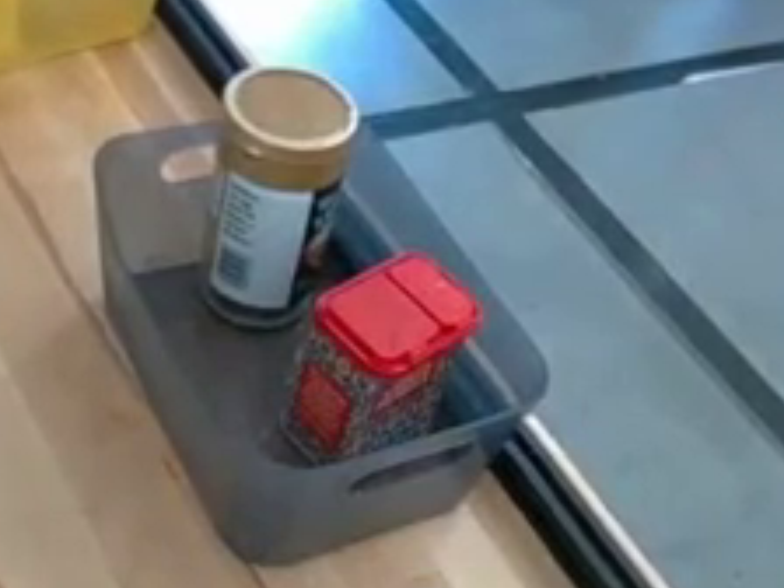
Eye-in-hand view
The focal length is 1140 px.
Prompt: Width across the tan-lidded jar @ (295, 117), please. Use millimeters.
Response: 50 millimeters.

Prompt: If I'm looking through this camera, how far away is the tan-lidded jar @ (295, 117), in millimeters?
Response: 485 millimeters.

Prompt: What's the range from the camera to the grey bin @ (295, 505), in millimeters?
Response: 445 millimeters.

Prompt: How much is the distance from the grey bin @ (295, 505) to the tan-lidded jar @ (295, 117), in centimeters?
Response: 16.9 centimeters.

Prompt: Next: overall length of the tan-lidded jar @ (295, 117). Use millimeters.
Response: 116 millimeters.

